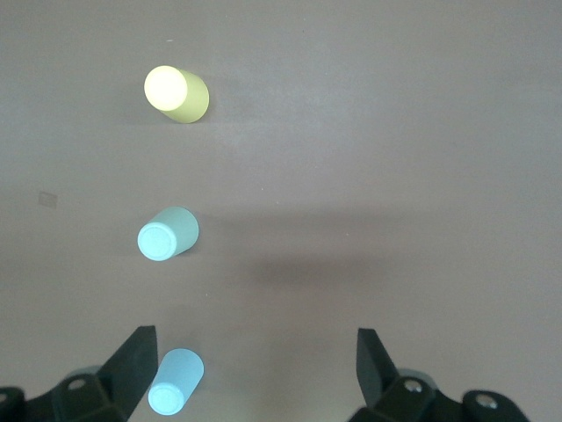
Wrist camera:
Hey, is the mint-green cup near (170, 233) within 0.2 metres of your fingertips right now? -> No.
